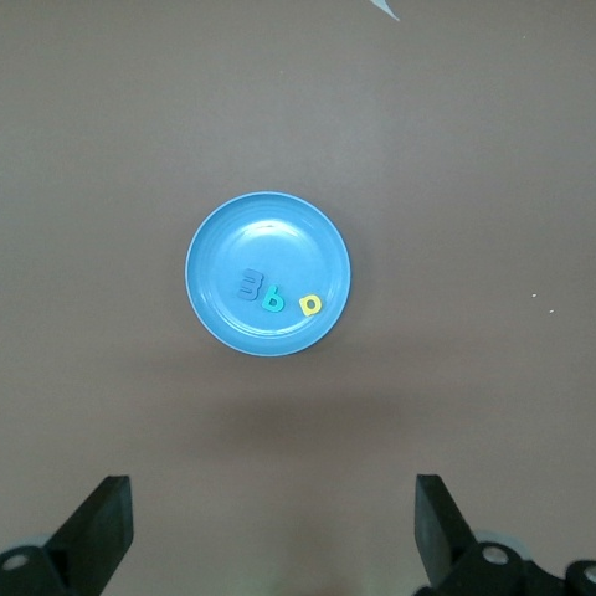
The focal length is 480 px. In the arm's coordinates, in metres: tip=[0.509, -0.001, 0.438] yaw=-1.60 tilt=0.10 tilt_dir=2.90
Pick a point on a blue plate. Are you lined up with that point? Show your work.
Blue plate: at (267, 261)
Where the gripper would land: (304, 289)
Error right in the picture ≈ -0.045 m
Error up in the picture ≈ 0.036 m
Picture right, in the arm's axes = (cos(yaw), sin(yaw)) = (cos(-1.60), sin(-1.60)) = (-0.029, -1.000)
Picture up, in the arm's axes = (-sin(yaw), cos(yaw)) = (1.000, -0.029)
Move = error right × picture right + error up × picture up = -0.045 × (-0.029, -1.000) + 0.036 × (1.000, -0.029) = (0.037, 0.044) m
Goal = tip + move = (0.509, -0.001) + (0.037, 0.044) = (0.546, 0.043) m
Distance to move = √(0.037² + 0.044²) = 0.057 m
Lined up (within 0.02 m)? 0.057 ≥ 0.02, so no
